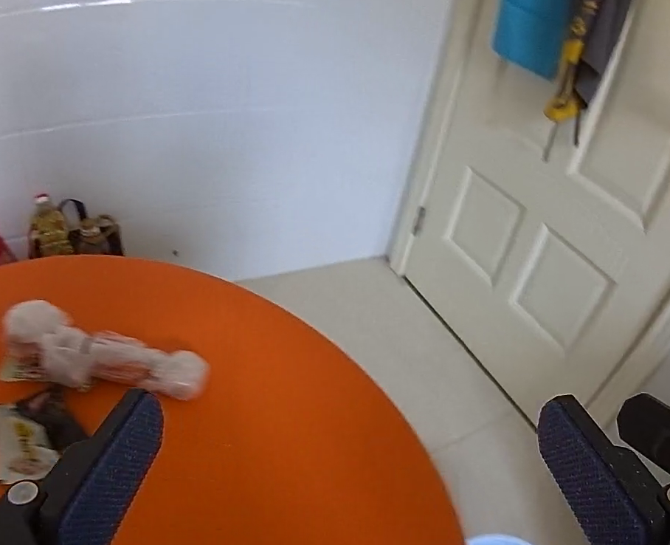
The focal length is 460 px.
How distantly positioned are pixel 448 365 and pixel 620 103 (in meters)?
0.922

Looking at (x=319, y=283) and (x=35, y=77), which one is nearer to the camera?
(x=35, y=77)

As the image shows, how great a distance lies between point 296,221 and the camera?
1.539 metres

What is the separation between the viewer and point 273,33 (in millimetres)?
1091

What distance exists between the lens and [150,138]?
3.719 ft

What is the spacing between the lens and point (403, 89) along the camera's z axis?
4.499ft

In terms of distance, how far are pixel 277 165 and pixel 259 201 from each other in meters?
0.131

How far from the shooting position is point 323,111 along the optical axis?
1312mm

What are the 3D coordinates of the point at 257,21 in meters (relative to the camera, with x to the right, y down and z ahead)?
(-0.203, -0.644, 1.051)

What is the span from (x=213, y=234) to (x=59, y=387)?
1106 millimetres

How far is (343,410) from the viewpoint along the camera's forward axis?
396 mm

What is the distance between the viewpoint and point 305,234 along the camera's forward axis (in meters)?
1.590

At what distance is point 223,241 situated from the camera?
146.1 cm

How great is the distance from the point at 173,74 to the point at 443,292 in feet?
3.838

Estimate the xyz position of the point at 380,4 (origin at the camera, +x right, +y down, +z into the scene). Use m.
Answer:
(0.127, -0.758, 1.148)

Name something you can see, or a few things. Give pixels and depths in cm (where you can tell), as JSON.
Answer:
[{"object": "snack wrapper", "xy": [24, 447], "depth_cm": 28.3}, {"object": "round orange table", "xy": [235, 487], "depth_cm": 32.2}, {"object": "cream door", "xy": [626, 162]}]

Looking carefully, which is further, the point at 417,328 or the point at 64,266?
the point at 417,328
